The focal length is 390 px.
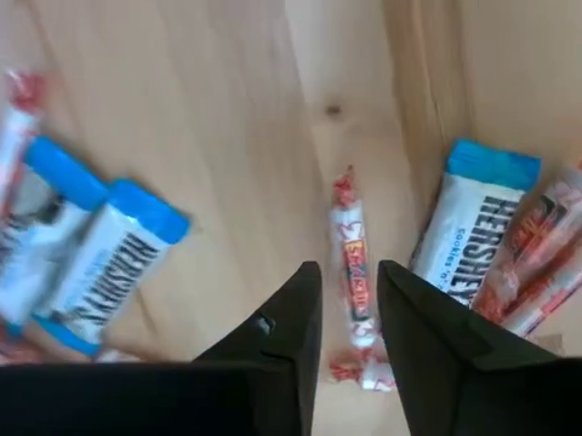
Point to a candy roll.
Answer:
(354, 259)

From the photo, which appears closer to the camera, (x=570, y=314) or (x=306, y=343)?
(x=306, y=343)

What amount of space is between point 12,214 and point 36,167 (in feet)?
0.081

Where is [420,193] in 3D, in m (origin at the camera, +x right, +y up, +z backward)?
(0.049, 0.009, -0.147)

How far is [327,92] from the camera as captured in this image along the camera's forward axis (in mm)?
139

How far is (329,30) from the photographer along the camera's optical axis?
13.1 centimetres

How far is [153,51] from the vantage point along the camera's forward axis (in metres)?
0.144

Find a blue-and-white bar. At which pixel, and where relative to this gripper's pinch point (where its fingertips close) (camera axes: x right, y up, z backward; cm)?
(469,236), offset (4.6, 1.1, -3.2)

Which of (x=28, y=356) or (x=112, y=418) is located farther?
(x=28, y=356)

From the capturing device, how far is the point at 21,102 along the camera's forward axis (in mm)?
154

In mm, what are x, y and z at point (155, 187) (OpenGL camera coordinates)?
(-54, 13, -164)

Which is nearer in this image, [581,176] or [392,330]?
[392,330]

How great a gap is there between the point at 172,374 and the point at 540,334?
0.175m

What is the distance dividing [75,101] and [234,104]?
2.43 inches

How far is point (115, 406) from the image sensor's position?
0.122ft

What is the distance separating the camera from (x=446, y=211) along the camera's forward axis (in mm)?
139

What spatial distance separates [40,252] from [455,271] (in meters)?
0.165

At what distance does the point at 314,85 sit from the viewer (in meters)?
0.139

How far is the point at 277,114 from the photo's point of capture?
0.145 meters
